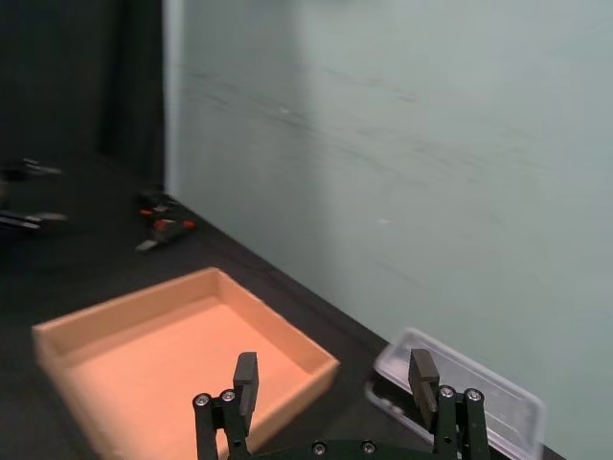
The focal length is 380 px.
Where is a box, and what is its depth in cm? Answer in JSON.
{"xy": [128, 359], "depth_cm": 37.1}
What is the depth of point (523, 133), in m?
0.577
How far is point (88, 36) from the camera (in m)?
0.856
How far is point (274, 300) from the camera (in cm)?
51.8
